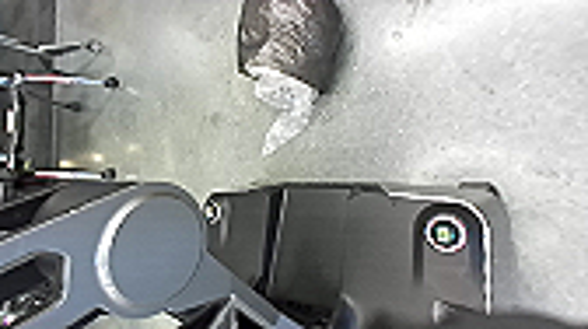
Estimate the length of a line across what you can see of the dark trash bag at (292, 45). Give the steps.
Real span ≈ 26.6 cm
Endpoints: (239, 45), (337, 45)
Span in the image = 337 − 239 = 98 px
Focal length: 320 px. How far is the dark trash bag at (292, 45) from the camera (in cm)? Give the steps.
Depth = focal length × real span ÷ span in the image = 320 × 26.6 ÷ 98 = 86.9 cm
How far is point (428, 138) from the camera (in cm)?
77.5
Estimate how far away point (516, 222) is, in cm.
66.5
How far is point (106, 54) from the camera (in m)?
1.76
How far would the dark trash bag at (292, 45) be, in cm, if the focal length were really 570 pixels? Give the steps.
Depth = focal length × real span ÷ span in the image = 570 × 26.6 ÷ 98 = 154.7 cm
